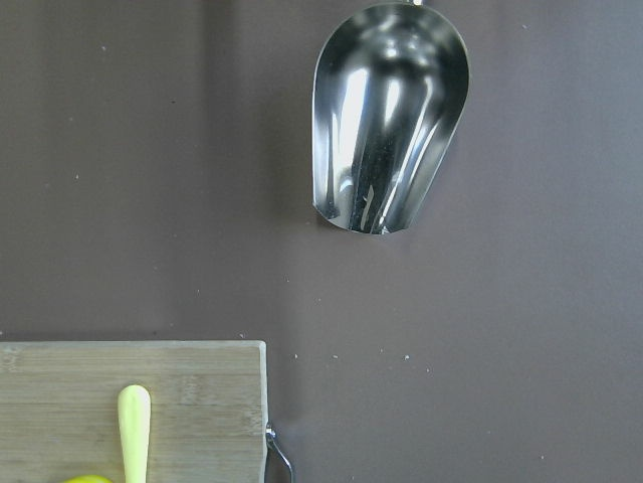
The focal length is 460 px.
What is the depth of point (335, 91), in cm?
30.1
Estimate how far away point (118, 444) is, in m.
0.335
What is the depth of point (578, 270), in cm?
32.8
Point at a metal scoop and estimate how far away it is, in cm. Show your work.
Location: (392, 72)
Endpoints: (312, 109), (456, 125)
Size in pixels = sqrt((456 - 312)**2 + (125 - 109)**2) = 145 px
Actual size ~ 9.3 cm
Distance = focal length * actual size / size in pixels = 460 * 9.3 / 145 = 29.5 cm
